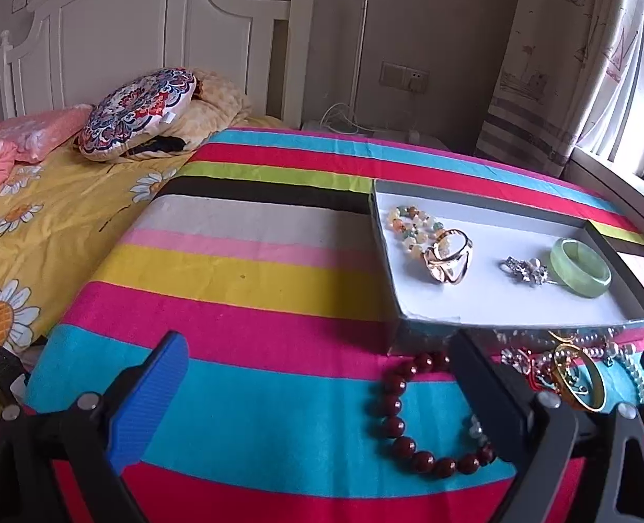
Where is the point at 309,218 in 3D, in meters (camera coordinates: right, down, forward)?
(-0.011, -0.038, 0.279)

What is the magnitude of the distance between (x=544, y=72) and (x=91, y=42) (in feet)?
5.154

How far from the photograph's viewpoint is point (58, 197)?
0.541m

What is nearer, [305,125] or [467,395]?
[467,395]

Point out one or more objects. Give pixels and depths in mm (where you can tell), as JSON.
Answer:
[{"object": "striped cloth", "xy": [242, 276], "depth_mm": 214}, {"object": "white headboard", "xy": [153, 15], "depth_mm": 758}, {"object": "curtain", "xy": [576, 31]}, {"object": "round patterned cushion", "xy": [137, 112], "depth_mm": 616}, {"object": "dark red bead bracelet", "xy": [398, 428]}, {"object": "shallow grey box", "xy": [380, 234], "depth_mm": 215}]

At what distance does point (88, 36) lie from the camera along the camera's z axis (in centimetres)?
75.9

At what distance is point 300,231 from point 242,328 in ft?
0.354

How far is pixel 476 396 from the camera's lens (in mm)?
86

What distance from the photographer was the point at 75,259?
39.0cm

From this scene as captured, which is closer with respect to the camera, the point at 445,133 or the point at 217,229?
the point at 217,229

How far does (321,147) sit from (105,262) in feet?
1.054

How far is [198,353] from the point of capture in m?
0.163

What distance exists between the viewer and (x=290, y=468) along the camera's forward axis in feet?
0.399

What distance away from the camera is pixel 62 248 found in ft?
1.325

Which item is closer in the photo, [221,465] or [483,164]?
[221,465]

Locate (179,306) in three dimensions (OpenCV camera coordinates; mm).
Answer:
(-89, 29, 186)

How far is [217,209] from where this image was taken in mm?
277

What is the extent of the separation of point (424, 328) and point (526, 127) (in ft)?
2.909
